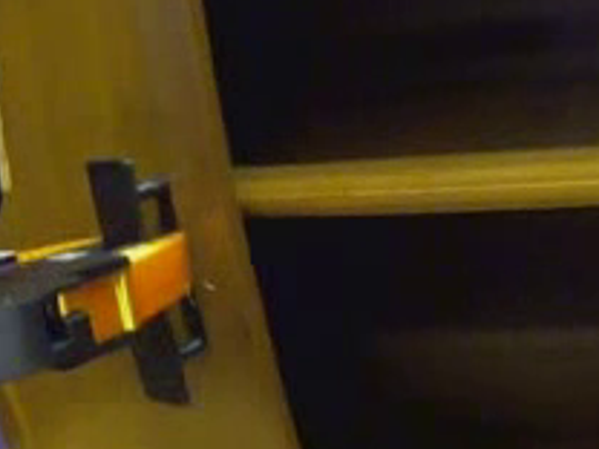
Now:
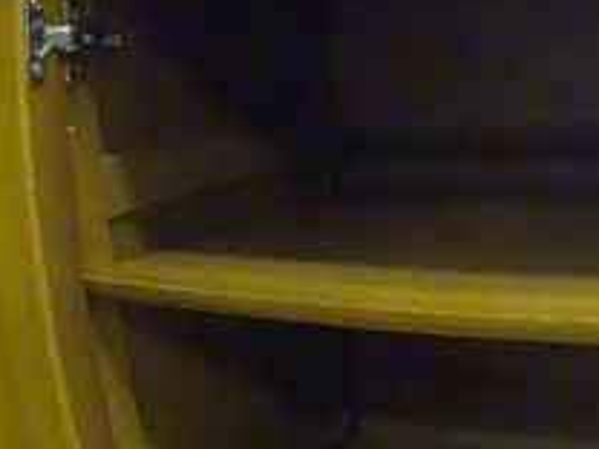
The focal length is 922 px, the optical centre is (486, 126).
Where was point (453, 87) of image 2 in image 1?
[288, 9]
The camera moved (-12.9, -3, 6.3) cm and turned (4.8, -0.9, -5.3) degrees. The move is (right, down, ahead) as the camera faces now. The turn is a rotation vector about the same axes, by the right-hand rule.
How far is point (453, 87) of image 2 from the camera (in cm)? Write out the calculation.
Match in image 1: (288, 9)
Lens distortion: too large to triangulate
Depth ≈ 75.4 cm
